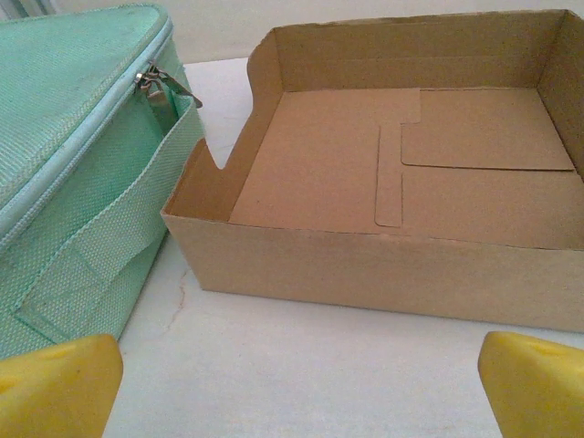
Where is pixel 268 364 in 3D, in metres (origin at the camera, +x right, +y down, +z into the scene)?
(-0.011, 0.065, 0.160)

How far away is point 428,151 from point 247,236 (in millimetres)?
155

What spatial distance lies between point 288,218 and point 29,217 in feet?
0.42

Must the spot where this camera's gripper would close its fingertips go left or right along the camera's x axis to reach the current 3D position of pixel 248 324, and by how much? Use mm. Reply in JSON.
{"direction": "left", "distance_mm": 23}

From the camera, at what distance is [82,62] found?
199mm

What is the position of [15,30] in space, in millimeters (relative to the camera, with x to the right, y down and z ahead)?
(-193, -131, 248)

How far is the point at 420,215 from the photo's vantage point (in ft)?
0.67

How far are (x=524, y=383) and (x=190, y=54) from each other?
461mm

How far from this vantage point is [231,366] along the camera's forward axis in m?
0.16

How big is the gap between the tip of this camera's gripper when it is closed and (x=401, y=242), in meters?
0.06

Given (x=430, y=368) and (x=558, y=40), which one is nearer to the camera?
(x=430, y=368)

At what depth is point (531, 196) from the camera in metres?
0.20

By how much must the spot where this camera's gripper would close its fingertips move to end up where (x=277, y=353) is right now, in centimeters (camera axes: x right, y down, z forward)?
(-0.8, 2.6, 6.9)

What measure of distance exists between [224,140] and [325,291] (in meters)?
0.17

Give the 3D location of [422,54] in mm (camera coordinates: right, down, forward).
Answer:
(99, -126, 273)

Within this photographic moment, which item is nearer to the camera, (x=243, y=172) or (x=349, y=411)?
(x=349, y=411)

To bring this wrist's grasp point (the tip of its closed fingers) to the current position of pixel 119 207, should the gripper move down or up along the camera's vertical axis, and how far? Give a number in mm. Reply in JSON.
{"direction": "up", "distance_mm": 40}

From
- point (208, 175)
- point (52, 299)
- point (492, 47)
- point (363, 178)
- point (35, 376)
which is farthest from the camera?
point (492, 47)

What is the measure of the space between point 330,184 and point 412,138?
2.84 inches

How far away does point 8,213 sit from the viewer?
116mm

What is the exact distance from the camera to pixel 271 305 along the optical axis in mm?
179

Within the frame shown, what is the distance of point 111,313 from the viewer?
0.17 meters

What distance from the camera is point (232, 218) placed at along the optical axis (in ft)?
0.72

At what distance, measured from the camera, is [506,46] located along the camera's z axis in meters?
0.26

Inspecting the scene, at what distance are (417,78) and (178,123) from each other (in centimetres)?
19.6

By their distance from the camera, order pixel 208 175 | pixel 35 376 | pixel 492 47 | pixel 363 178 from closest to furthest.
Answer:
1. pixel 35 376
2. pixel 208 175
3. pixel 363 178
4. pixel 492 47

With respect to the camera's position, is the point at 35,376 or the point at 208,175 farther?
the point at 208,175
